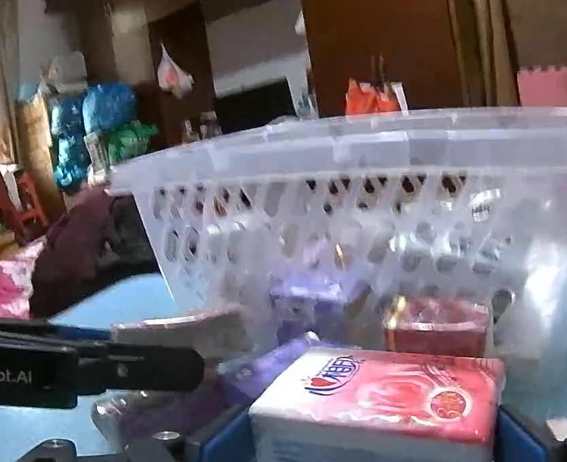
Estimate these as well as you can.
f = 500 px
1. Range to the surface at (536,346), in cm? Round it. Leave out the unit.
20
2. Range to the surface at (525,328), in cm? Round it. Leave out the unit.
20
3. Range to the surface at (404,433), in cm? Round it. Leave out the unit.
10
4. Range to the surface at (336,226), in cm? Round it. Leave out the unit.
22
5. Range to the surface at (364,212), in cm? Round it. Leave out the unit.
21
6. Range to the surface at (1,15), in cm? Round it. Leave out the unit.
325
